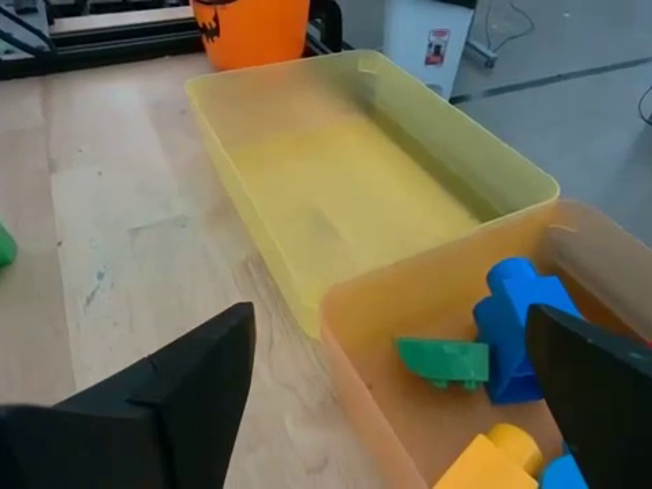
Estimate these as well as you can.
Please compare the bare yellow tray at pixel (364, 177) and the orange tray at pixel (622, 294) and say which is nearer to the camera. The orange tray
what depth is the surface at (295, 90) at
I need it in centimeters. 41.7 cm
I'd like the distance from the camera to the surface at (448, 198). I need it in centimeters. 36.3 cm
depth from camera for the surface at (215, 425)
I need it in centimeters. 8.2 cm
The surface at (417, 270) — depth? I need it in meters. 0.240 m
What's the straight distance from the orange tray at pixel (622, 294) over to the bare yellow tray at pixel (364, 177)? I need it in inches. 8.5 in
